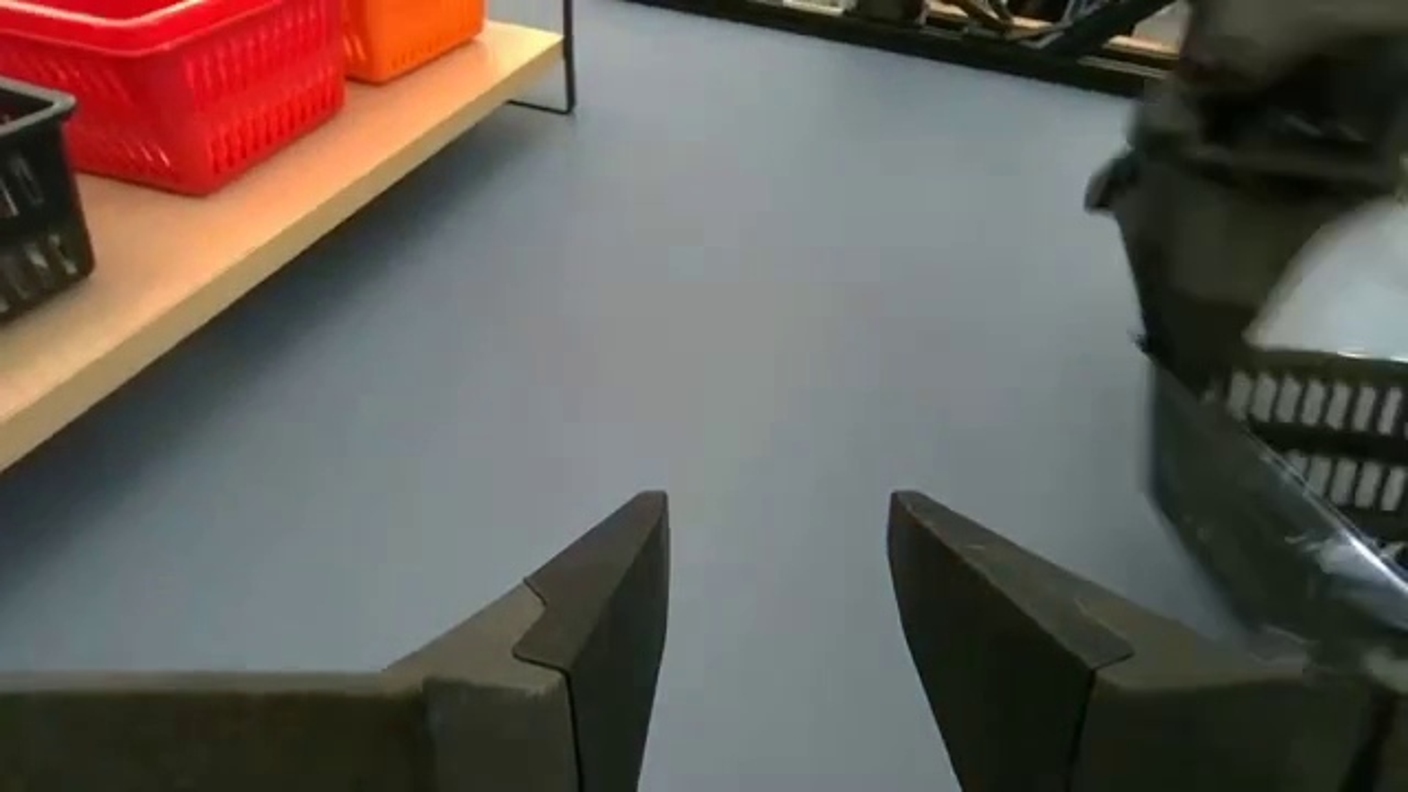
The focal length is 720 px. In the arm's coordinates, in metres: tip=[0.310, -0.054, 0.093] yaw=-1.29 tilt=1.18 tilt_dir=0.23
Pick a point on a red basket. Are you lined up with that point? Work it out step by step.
Red basket: at (203, 78)
Spot straight below the gripper: (701, 773)
Error right in the picture ≈ -0.186 m
Error up in the picture ≈ 0.187 m
Picture right, in the arm's axes = (cos(yaw), sin(yaw)) = (cos(-1.29), sin(-1.29)) = (0.277, -0.961)
Picture up, in the arm's axes = (-sin(yaw), cos(yaw)) = (0.961, 0.277)
Move = error right × picture right + error up × picture up = -0.186 × (0.277, -0.961) + 0.187 × (0.961, 0.277) = (0.128, 0.231) m
Target = tip + move = (0.310, -0.054) + (0.128, 0.231) = (0.438, 0.177) m
Distance to move = √(0.128² + 0.231²) = 0.264 m
Lined up (within 0.02 m)? 0.264 ≥ 0.02, so no
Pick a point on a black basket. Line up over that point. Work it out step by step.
Black basket: at (47, 249)
Spot straight below the gripper: (701, 773)
Error right in the picture ≈ -0.203 m
Error up in the picture ≈ 0.115 m
Picture right, in the arm's axes = (cos(yaw), sin(yaw)) = (cos(-1.29), sin(-1.29)) = (0.277, -0.961)
Picture up, in the arm's axes = (-sin(yaw), cos(yaw)) = (0.961, 0.277)
Move = error right × picture right + error up × picture up = -0.203 × (0.277, -0.961) + 0.115 × (0.961, 0.277) = (0.054, 0.227) m
Target = tip + move = (0.310, -0.054) + (0.054, 0.227) = (0.364, 0.173) m
Distance to move = √(0.054² + 0.227²) = 0.233 m
Lined up before the move (within 0.02 m)? 0.233 ≥ 0.02, so no
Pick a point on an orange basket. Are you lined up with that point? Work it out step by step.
Orange basket: at (399, 31)
Spot straight below the gripper: (701, 773)
Error right in the picture ≈ -0.157 m
Error up in the picture ≈ 0.298 m
Picture right, in the arm's axes = (cos(yaw), sin(yaw)) = (cos(-1.29), sin(-1.29)) = (0.277, -0.961)
Picture up, in the arm's axes = (-sin(yaw), cos(yaw)) = (0.961, 0.277)
Move = error right × picture right + error up × picture up = -0.157 × (0.277, -0.961) + 0.298 × (0.961, 0.277) = (0.243, 0.233) m
Target = tip + move = (0.310, -0.054) + (0.243, 0.233) = (0.553, 0.179) m
Distance to move = √(0.243² + 0.233²) = 0.337 m
Lined up (within 0.02 m)? 0.337 ≥ 0.02, so no
